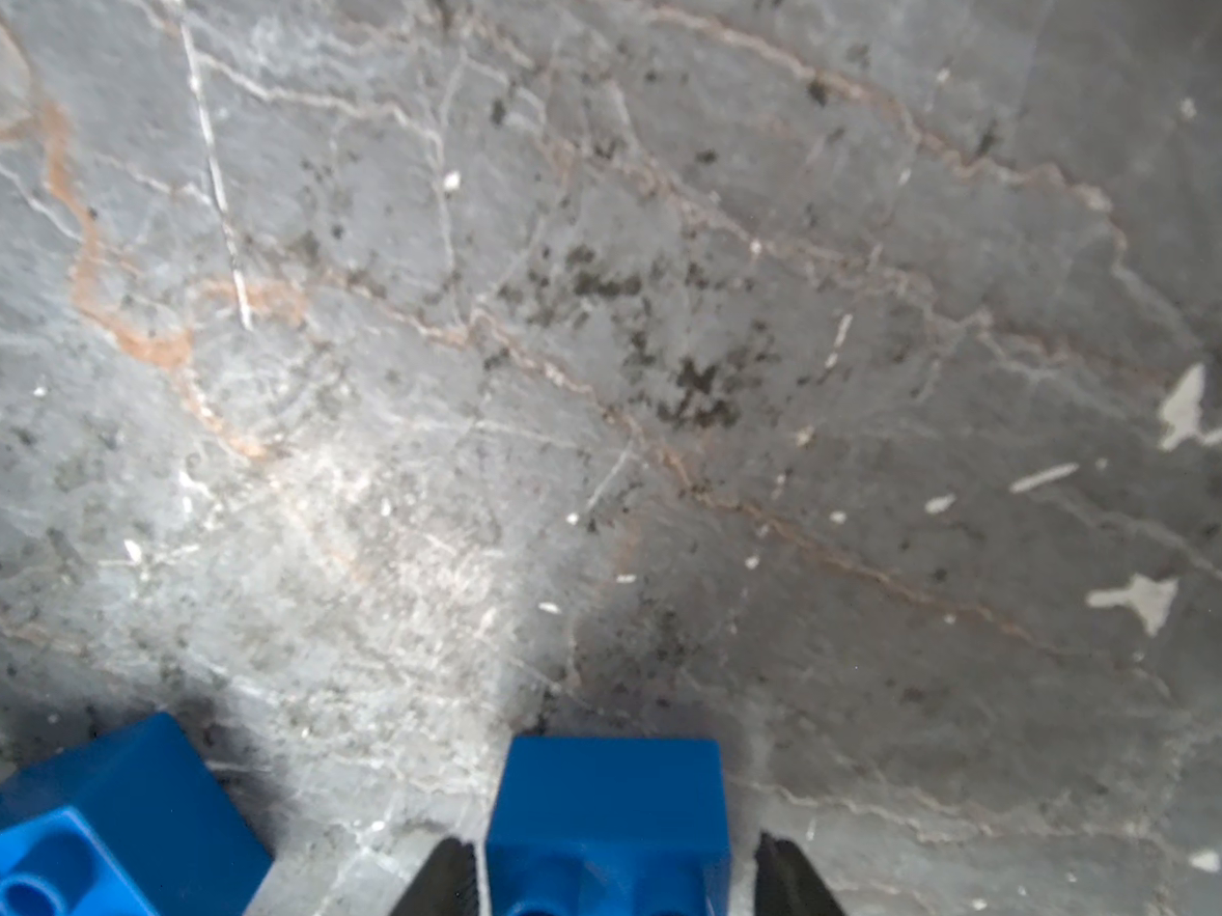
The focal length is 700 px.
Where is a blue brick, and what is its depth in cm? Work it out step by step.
Location: (609, 827)
Edge pixels: (490, 894), (727, 899)
Apparent size = √((727 - 490)² + (899 - 894)²) = 237 px
True size ≈ 3.0 cm
Depth = focal length × true size / apparent size = 700 × 3.0 / 237 = 8.9 cm
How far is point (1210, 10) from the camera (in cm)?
7.3
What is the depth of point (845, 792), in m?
0.11
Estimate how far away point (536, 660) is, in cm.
10.2
